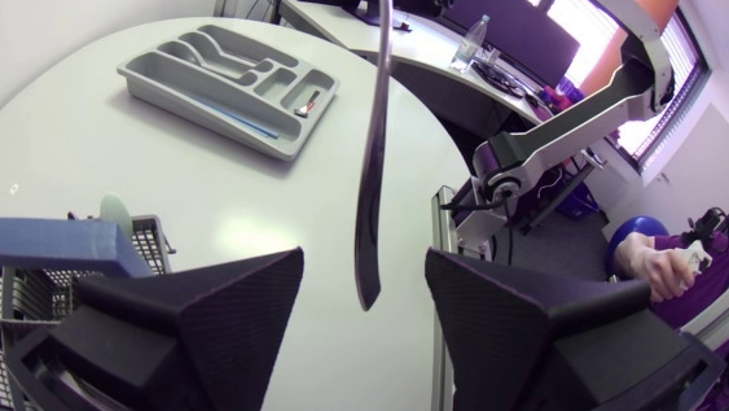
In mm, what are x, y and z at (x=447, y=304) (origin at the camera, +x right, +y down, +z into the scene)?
(27, 32, 89)

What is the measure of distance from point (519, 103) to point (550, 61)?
0.51 m

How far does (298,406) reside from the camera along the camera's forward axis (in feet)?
0.74

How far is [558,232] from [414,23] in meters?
1.95

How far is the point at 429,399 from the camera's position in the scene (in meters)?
0.27

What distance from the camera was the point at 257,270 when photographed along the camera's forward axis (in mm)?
69

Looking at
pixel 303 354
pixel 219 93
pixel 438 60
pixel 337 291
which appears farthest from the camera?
pixel 438 60

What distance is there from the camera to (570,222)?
89.23 inches

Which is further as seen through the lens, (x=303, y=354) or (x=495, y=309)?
(x=303, y=354)

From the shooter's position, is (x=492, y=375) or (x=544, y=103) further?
(x=544, y=103)

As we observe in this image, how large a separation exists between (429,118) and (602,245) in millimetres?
2912

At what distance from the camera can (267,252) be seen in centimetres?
32.0

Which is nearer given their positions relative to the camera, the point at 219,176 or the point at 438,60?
the point at 219,176

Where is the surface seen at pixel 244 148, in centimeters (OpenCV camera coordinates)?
(-17.8, -8.2, 40.2)

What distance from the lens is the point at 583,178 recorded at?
148.3 cm

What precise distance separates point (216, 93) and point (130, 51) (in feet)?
1.04

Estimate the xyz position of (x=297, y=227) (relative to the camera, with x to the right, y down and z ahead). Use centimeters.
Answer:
(-8.3, 2.8, 35.7)

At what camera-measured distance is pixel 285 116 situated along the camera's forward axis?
0.43 meters

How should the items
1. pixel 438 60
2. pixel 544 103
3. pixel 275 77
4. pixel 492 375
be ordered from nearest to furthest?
pixel 492 375 < pixel 275 77 < pixel 438 60 < pixel 544 103

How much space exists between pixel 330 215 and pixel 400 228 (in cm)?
10.5

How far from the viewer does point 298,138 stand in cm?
41.3

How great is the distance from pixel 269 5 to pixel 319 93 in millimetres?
1012

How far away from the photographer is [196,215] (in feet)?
1.01
